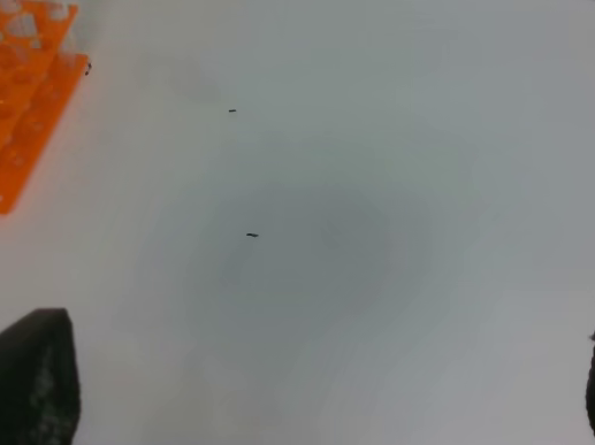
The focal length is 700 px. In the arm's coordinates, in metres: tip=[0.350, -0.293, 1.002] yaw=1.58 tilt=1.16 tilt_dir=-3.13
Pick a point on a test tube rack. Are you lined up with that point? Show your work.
Test tube rack: pixel (9, 84)
Where the gripper would land if lowered straight down: below the picture
Gap right in the picture ≈ -0.197 m
Gap up in the picture ≈ 0.317 m
Picture right, in the arm's axes = (cos(yaw), sin(yaw)) = (cos(1.58), sin(1.58)) = (-0.009, 1.000)
Picture up, in the arm's axes = (-sin(yaw), cos(yaw)) = (-1.000, -0.009)
Move = gap right × picture right + gap up × picture up = -0.197 × (-0.009, 1.000) + 0.317 × (-1.000, -0.009) = (-0.315, -0.200) m
Goal = tip + move = (0.350, -0.293) + (-0.315, -0.200) = (0.035, -0.493) m
Distance to move = √((-0.315)² + (-0.200)²) = 0.373 m
Lined up (within 0.02 m)? 0.373 ≥ 0.02, so no
